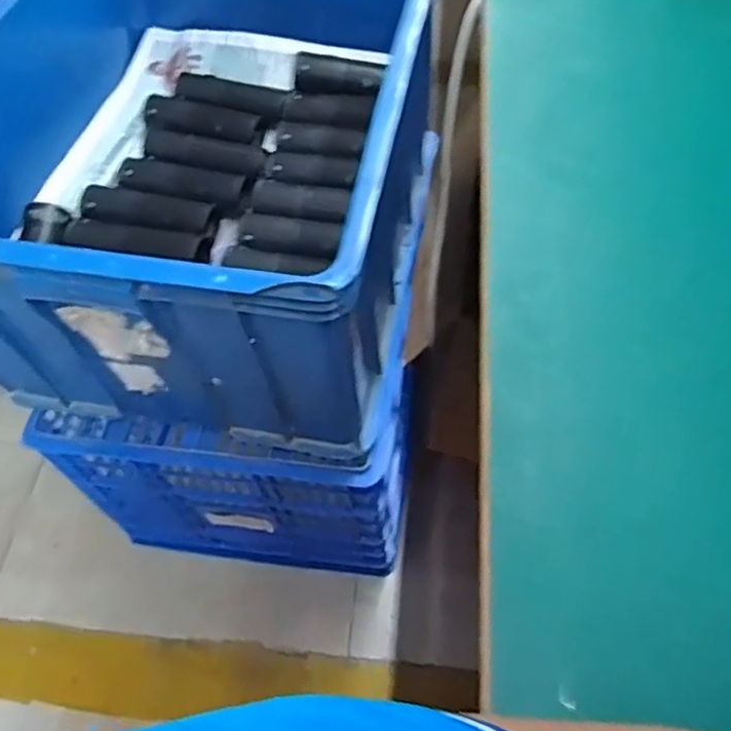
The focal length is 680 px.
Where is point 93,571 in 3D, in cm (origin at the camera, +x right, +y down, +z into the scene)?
(-45.5, 33.7, 117.8)

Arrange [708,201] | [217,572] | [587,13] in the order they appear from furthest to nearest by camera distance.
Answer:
[217,572] > [587,13] > [708,201]

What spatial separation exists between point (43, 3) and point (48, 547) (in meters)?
0.858

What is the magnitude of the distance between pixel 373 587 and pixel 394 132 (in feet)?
2.511

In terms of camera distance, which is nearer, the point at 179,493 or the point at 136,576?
the point at 179,493

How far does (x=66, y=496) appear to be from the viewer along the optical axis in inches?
48.34

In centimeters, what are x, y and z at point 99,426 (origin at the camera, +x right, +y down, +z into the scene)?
(-33.3, 7.2, 85.7)

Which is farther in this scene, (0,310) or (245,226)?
(245,226)

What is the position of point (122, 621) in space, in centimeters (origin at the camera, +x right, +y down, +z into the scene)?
(-39.7, 41.1, 116.0)

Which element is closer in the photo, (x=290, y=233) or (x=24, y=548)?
(x=290, y=233)

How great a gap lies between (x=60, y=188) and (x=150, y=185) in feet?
0.416

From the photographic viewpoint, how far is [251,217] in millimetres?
769

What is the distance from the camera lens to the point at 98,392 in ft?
2.629

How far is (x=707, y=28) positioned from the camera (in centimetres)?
63.1

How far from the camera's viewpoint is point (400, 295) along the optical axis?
2.912 ft

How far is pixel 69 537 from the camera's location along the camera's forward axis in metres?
1.185

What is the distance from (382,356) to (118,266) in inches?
15.55

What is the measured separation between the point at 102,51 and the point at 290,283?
670 millimetres

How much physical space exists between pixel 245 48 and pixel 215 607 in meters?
0.874

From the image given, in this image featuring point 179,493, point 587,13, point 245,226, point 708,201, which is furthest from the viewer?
point 179,493

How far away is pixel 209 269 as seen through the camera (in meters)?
0.513

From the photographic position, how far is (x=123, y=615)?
116.2cm

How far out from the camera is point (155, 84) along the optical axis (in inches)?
38.05
